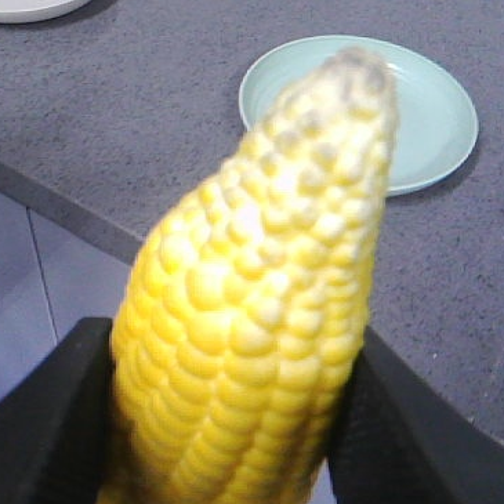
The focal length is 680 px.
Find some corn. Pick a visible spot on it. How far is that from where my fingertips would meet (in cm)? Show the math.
Where the fingertips would meet: at (224, 365), depth ≈ 12.0 cm
Corn: at (242, 319), depth ≈ 9.3 cm
Ahead = object depth − fingertip depth = 9.3 − 12.0 = -2.7 cm
Right of the fingertips ≈ 0.2 cm
Down from the fingertips ≈ -1.3 cm
Total distance = √(ahead² + right² + down²) = √((-2.7)² + 0.2² + (-1.3)²) = 3.0 cm
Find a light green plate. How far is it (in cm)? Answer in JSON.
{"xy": [438, 129], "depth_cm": 58.4}
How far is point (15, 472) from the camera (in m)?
0.071
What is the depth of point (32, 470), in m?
0.072
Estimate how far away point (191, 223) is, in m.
0.100
